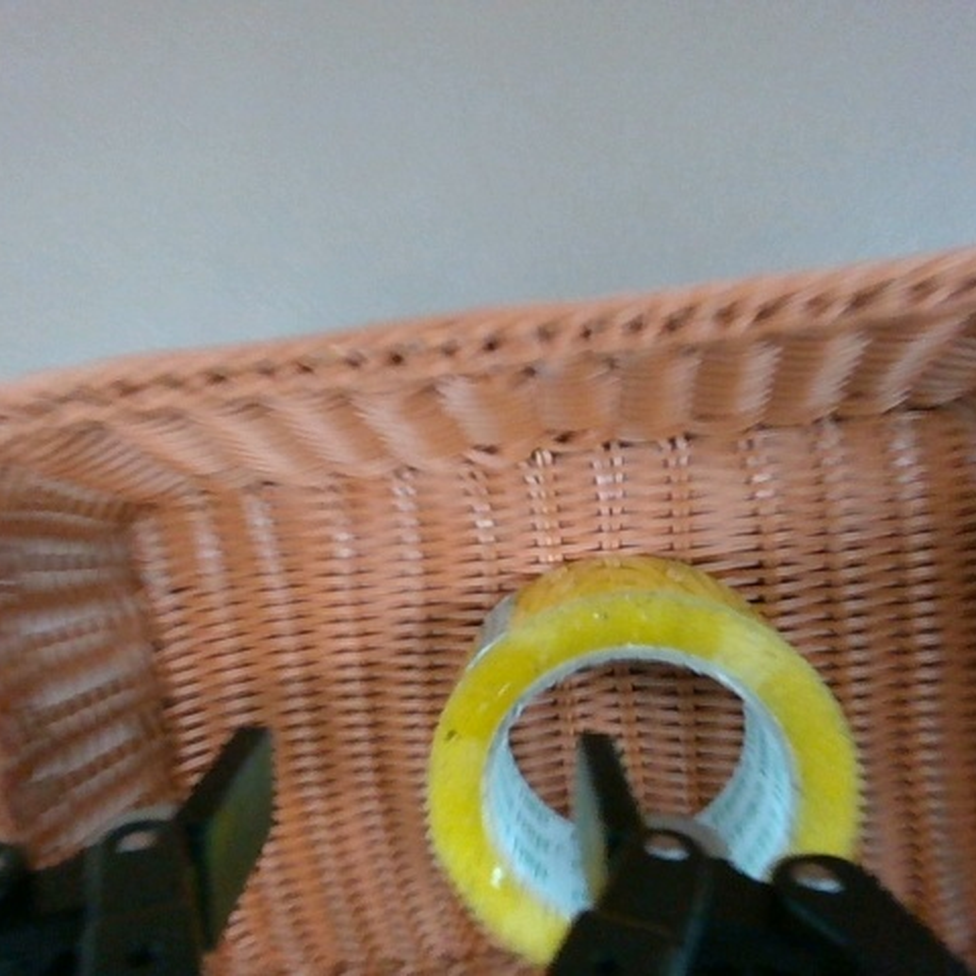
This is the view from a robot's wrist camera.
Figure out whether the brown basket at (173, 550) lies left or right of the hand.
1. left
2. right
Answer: 1
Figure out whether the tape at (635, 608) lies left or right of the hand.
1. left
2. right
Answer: 2
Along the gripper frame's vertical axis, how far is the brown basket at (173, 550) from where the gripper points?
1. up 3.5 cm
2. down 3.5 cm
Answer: 1
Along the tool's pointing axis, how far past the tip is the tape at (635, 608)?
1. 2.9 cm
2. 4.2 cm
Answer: 2
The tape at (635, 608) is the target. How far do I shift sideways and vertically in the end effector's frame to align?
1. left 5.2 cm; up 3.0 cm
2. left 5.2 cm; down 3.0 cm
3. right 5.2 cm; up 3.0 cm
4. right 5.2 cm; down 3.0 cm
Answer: 3
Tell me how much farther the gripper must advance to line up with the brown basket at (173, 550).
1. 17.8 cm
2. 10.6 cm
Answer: 2
